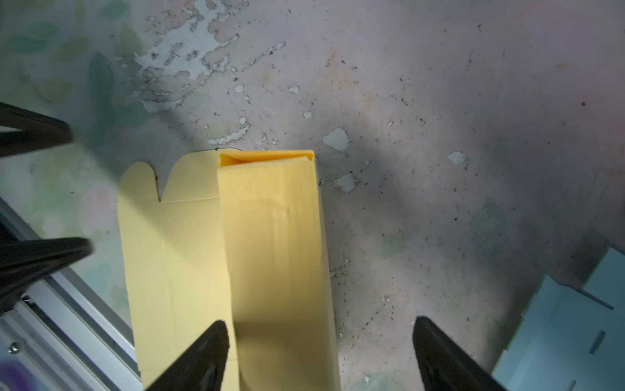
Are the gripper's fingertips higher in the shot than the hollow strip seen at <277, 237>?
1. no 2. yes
1
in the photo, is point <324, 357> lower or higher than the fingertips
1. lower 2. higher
1
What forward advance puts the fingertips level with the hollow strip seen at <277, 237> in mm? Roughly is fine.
12 millimeters.
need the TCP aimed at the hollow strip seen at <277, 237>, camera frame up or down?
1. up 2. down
1
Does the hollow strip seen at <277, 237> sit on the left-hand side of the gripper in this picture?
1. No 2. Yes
2
